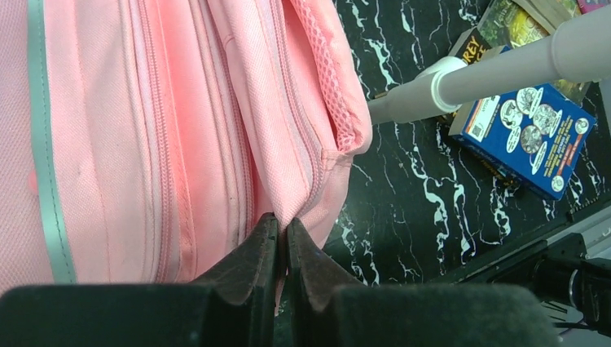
the white pipe at (510, 63) distance from lens: 8.6 inches
the blue book at (530, 134) distance from lens: 19.4 inches
the student bag at (111, 129) distance from lens: 5.7 inches
